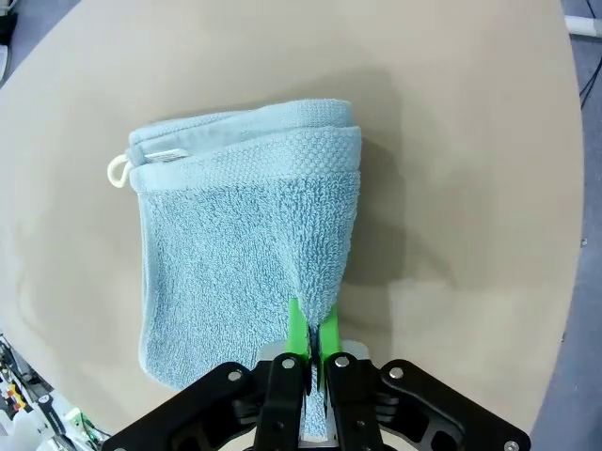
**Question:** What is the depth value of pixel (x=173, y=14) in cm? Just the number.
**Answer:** 20.5

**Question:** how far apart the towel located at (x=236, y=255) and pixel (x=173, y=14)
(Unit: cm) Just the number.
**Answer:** 18.4

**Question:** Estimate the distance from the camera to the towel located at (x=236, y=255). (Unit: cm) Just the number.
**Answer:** 18.3

